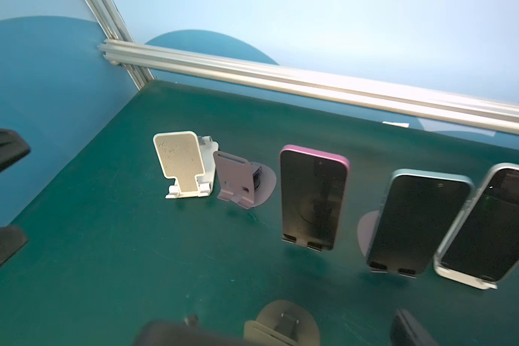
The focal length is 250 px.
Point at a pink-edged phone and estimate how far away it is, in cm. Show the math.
Pixel: (313, 170)
Opposite edges: (280, 193), (342, 204)
Size in the image = √((342 - 280)² + (204 - 193)²) = 63 px
True size ≈ 6.9 cm
Distance from the camera = focal length · true size / size in the image = 250 · 6.9 / 63 = 27.4 cm
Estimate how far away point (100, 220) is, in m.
0.410
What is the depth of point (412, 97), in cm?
40.2
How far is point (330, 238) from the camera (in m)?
0.313
